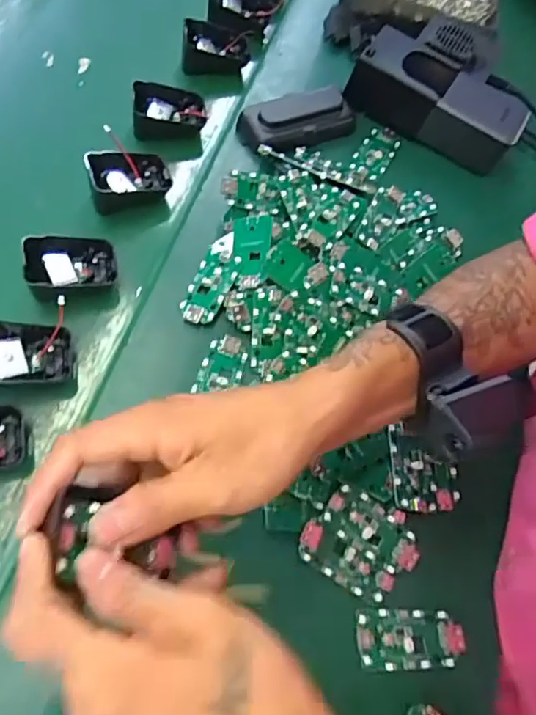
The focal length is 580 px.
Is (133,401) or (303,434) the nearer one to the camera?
(303,434)

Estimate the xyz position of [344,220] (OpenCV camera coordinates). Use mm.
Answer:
(62, -114, 469)

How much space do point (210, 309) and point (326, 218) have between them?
12.2 centimetres

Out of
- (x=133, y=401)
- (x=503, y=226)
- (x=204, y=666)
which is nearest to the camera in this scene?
(x=204, y=666)

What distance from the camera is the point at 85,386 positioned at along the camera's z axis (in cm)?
42.0

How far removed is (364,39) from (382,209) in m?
0.221

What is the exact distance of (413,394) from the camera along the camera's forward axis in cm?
34.1

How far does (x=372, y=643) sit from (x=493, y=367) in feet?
0.605

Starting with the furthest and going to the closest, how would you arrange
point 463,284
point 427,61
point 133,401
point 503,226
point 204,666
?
point 503,226, point 427,61, point 133,401, point 463,284, point 204,666

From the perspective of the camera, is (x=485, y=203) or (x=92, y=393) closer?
(x=92, y=393)

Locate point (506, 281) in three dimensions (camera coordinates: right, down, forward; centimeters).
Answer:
(14.7, -4.9, 37.2)

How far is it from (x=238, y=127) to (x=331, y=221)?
13.7 centimetres

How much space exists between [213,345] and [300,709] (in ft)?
0.814

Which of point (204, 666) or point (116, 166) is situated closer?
point (204, 666)

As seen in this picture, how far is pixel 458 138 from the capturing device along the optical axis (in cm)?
52.5

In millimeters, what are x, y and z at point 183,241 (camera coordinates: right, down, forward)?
(-70, -97, 467)

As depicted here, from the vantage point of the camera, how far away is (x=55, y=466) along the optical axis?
25.9 cm

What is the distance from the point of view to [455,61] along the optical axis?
531 millimetres

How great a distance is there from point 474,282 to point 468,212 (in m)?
0.227

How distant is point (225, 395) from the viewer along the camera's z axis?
29.2 centimetres

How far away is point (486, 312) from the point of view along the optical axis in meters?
0.359

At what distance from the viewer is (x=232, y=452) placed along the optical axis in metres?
0.270

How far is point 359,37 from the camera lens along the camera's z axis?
57.1 cm
